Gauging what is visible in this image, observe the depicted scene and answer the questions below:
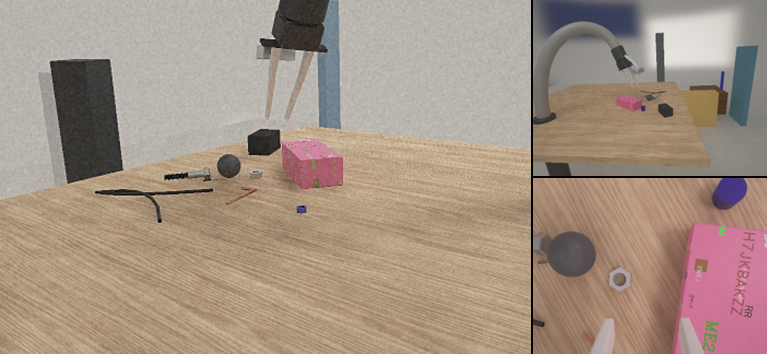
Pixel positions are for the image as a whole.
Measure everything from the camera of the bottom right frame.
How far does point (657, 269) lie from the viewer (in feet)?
0.608

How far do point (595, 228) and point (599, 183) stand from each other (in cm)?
4.2

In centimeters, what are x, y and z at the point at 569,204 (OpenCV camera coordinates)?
(-7.8, -6.0, 19.2)

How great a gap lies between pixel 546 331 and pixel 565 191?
0.142m

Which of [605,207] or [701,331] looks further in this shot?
[605,207]

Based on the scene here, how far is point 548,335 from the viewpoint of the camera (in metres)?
0.205

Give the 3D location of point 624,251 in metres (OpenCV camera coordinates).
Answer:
(-0.024, -0.014, 0.188)

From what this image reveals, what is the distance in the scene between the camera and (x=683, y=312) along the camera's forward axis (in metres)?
0.139

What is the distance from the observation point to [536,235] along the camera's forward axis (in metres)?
0.182

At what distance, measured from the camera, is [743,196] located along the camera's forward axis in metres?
0.150

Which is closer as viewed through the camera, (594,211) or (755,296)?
(755,296)

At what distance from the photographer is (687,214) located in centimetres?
17.8

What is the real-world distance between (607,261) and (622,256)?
0.016 meters

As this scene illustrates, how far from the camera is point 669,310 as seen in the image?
0.187 meters

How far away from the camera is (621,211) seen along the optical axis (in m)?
0.186

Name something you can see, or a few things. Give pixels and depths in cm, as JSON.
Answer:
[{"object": "ball", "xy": [571, 254], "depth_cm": 15.5}, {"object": "nut", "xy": [615, 282], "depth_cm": 18.5}, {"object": "box", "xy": [725, 289], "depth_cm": 13.5}, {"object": "cylinder", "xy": [729, 192], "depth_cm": 15.1}]

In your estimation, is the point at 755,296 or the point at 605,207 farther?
the point at 605,207

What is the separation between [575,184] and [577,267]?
0.085 meters
